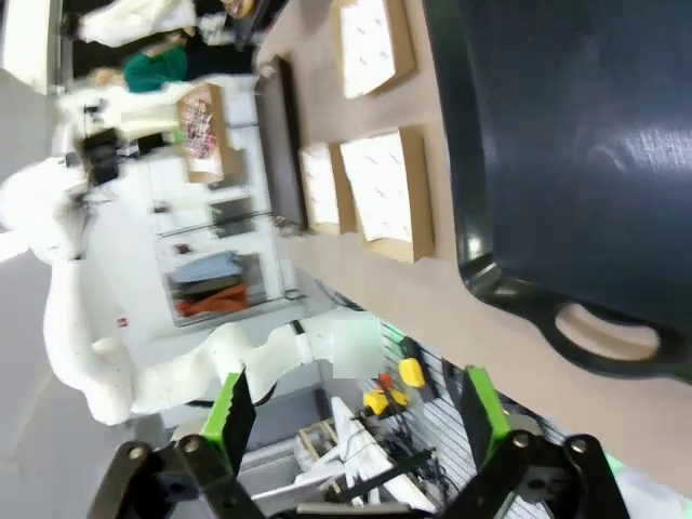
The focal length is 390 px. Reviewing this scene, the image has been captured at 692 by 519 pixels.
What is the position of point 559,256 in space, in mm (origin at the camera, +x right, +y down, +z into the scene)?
(157, -9, 260)

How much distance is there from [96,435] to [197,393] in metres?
3.481

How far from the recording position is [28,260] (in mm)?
2661

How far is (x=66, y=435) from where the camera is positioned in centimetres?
251.4

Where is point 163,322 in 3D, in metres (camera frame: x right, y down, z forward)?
(-2.103, 0.620, 4.152)

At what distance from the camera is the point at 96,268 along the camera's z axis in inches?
151.60

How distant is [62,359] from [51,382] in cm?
293.3

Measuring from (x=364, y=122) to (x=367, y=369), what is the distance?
2.156 feet

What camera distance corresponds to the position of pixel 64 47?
11.354ft

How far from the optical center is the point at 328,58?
1.813 feet

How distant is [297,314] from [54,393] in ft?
9.268

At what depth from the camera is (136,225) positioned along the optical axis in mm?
3946

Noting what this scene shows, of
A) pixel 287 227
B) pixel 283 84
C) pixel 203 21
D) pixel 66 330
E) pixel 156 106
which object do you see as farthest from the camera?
pixel 156 106

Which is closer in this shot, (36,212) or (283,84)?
(36,212)

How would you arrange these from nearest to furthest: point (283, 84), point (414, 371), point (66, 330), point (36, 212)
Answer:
point (36, 212) < point (66, 330) < point (283, 84) < point (414, 371)

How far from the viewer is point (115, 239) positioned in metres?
3.886

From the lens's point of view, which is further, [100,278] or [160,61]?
[100,278]

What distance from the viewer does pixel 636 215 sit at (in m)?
0.193

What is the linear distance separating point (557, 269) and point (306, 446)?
143.64 inches

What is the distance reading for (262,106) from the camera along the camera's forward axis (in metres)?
0.887

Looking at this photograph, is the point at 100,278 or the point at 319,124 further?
the point at 100,278

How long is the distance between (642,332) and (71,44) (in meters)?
5.742

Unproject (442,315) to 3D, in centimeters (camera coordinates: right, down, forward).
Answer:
(11.0, 5.3, 43.7)
